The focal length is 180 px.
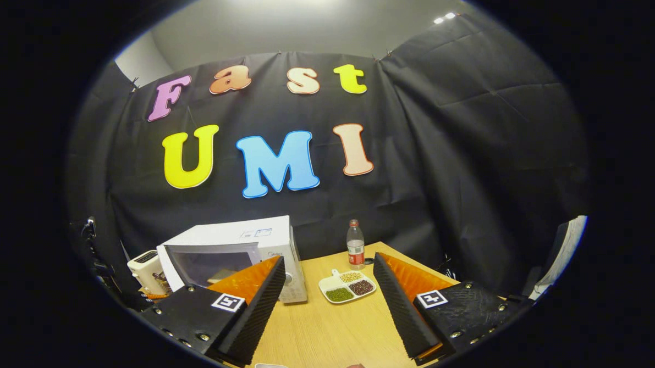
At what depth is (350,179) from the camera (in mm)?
833

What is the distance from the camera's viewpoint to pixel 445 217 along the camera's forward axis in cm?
72.4

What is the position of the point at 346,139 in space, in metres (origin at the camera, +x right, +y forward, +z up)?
(0.093, 0.841, 0.251)

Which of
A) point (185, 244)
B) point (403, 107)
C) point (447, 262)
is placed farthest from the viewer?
point (403, 107)

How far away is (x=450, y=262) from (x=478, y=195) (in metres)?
0.46

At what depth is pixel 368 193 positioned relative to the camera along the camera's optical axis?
849mm

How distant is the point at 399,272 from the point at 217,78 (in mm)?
1145

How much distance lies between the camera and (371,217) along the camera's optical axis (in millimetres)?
829

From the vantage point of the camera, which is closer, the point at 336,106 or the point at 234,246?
the point at 234,246

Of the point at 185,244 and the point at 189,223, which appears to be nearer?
the point at 185,244

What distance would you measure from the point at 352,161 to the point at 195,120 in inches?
33.01

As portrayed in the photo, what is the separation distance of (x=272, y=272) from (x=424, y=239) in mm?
922

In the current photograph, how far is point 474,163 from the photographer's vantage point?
23.05 inches

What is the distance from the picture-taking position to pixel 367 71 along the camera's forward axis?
3.031 ft

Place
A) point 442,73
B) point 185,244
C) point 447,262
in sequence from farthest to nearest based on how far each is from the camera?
point 447,262 → point 442,73 → point 185,244

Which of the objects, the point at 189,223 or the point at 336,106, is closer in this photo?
the point at 189,223

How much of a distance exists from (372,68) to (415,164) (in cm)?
80.5

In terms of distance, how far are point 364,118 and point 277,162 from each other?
0.53 meters

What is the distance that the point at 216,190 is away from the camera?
66.9 centimetres

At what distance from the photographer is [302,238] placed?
751mm

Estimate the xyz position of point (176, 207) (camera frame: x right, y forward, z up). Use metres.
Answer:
(-0.712, 0.599, -0.129)

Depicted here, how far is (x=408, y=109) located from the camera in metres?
0.85

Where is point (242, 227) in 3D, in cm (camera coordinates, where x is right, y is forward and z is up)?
(-29.0, 53.9, -16.8)
